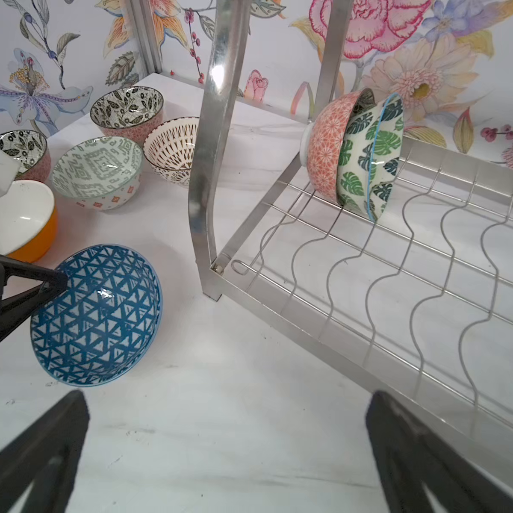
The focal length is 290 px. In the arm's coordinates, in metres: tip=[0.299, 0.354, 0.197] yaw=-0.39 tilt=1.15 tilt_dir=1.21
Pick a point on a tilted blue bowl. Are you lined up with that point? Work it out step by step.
Tilted blue bowl: pixel (99, 315)
Spot straight below the gripper: (235, 456)
Offset right in the picture: about -0.132 m
Offset up in the picture: about 0.107 m
Picture right, in the arm's axes = (cos(yaw), sin(yaw)) = (cos(-0.39), sin(-0.39)) = (0.925, -0.380)
Picture up, in the arm's axes = (-sin(yaw), cos(yaw)) = (0.380, 0.925)
Move = offset right * picture right + offset up * picture up = -0.132 * (0.925, -0.380) + 0.107 * (0.380, 0.925) = (-0.081, 0.149) m
Goal = tip + move = (0.299, 0.354) + (-0.081, 0.149) = (0.218, 0.503) m
Length of the move = sqrt((-0.081)^2 + 0.149^2) = 0.170 m
Lined up (within 0.02 m)? 0.170 >= 0.02, so no
